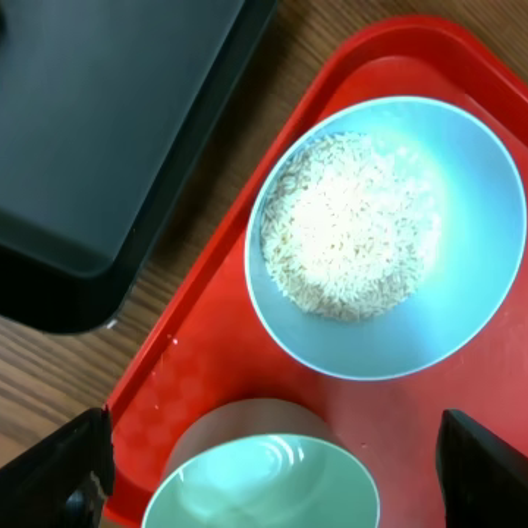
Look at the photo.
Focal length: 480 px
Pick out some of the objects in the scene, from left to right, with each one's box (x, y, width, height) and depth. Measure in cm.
1. mint green cup: [144, 399, 236, 129]; 27.5 cm
2. light blue bowl: [245, 97, 282, 283]; 21.1 cm
3. white rice: [261, 133, 179, 188]; 22.2 cm

